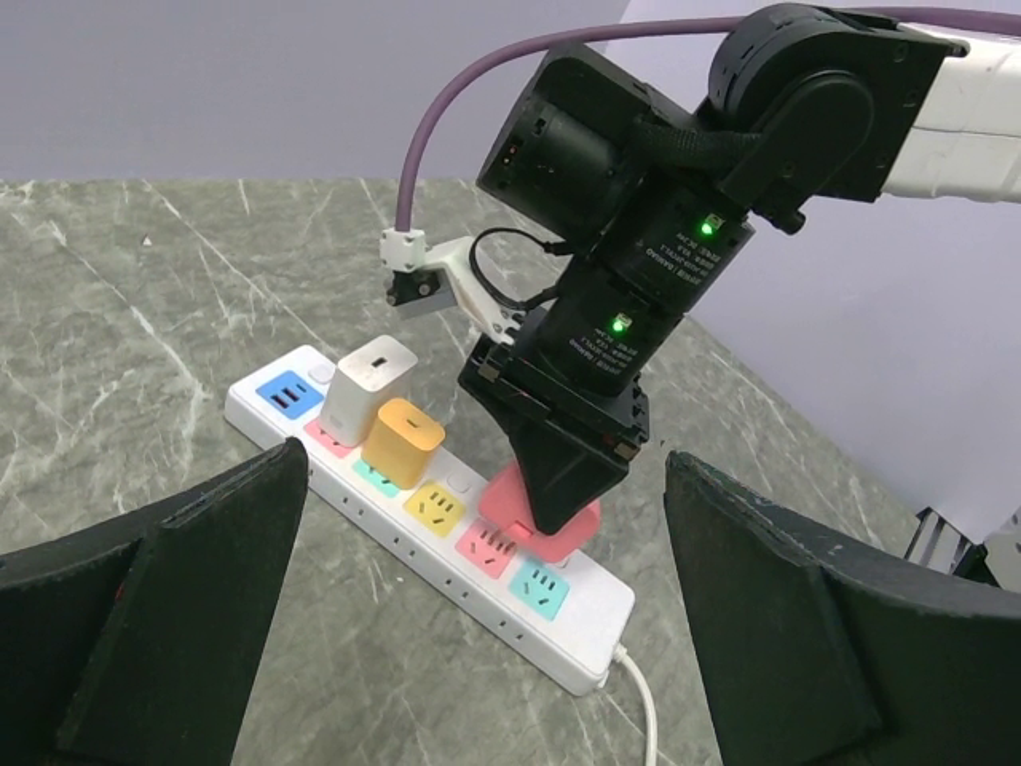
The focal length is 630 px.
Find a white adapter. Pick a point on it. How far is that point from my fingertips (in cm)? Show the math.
Where the fingertips would meet: pixel (483, 461), depth ≈ 14.9 cm
White adapter: pixel (374, 374), depth ≈ 39.5 cm
Ahead = object depth - fingertip depth = 39.5 - 14.9 = 24.6 cm
Right of the fingertips ≈ -7.9 cm
Down from the fingertips ≈ -2.6 cm
Total distance = √(ahead² + right² + down²) = √(24.6² + (-7.9)² + (-2.6)²) = 26.0 cm
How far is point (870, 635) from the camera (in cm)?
6.5
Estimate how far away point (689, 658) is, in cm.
44.5
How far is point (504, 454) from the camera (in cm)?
51.4
